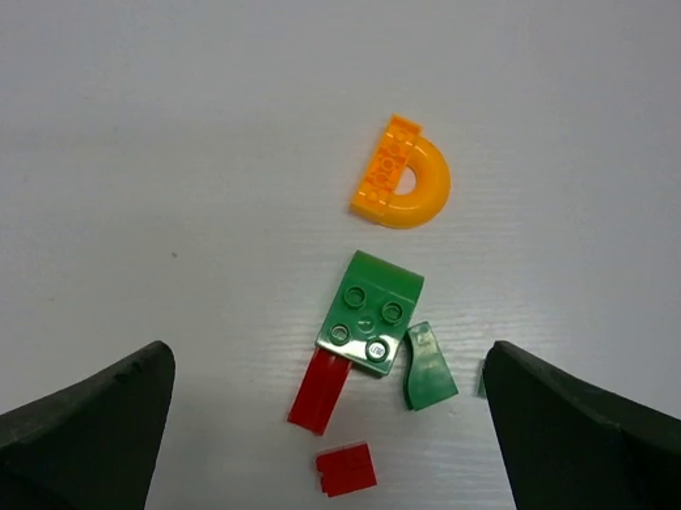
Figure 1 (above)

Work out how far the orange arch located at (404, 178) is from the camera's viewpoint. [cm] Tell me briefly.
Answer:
Approximately 23.5 centimeters.
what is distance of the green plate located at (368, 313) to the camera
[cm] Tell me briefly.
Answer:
Estimated at 20.0 centimeters.
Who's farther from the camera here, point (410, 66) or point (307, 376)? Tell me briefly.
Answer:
Looks like point (410, 66).
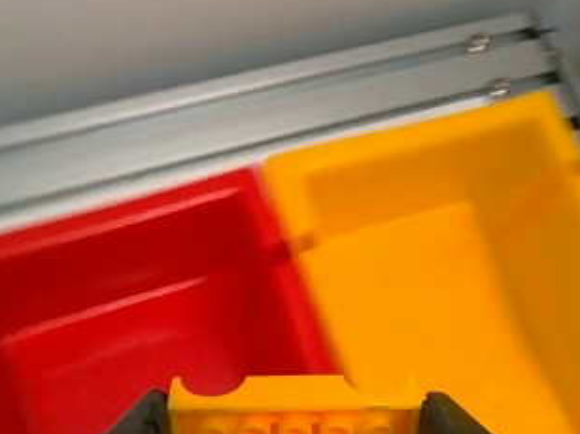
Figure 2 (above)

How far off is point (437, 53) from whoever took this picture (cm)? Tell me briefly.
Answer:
Estimated at 42.2 centimeters.
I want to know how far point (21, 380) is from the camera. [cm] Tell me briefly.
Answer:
Roughly 29.8 centimeters from the viewpoint.
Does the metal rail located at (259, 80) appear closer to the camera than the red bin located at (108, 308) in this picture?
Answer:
no
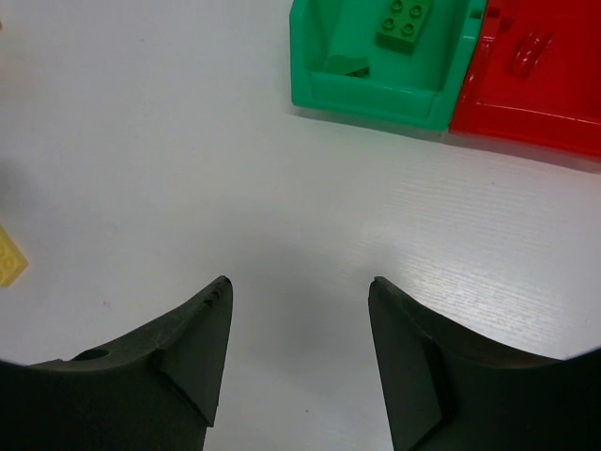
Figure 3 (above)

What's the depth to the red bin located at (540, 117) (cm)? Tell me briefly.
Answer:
Approximately 24.1 centimeters.
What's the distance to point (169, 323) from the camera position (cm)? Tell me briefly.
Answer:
Roughly 9.5 centimeters.
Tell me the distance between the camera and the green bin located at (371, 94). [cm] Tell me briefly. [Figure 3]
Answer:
The green bin located at (371, 94) sits about 26.7 centimeters away.
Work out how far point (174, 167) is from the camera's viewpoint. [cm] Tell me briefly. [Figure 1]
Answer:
Depth: 23.4 centimeters.
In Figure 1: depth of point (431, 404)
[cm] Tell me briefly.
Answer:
20.9 centimeters from the camera.
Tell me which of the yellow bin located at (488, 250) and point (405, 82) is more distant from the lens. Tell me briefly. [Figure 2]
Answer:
Point (405, 82) is further.
